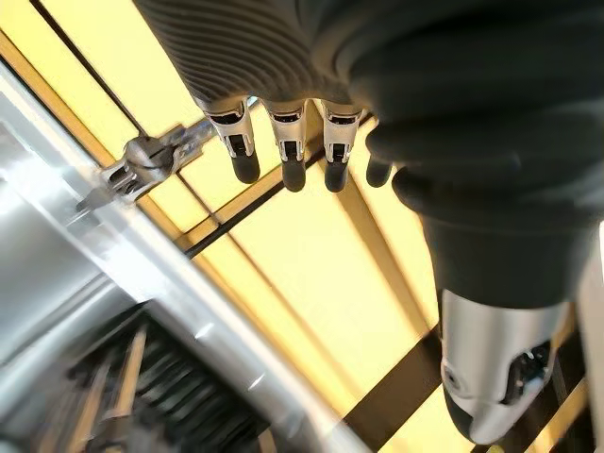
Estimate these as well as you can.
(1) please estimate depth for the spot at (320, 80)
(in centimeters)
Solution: Close to 8.0 cm.
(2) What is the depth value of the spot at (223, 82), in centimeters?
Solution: Roughly 8.6 cm from the viewpoint.
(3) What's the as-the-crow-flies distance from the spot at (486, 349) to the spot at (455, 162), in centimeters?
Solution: roughly 4.6 cm
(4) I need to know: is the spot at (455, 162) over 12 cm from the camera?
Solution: No
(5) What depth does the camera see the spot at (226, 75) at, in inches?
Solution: Depth: 3.2 in.
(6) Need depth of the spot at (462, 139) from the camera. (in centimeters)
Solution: It's about 5.1 cm away.
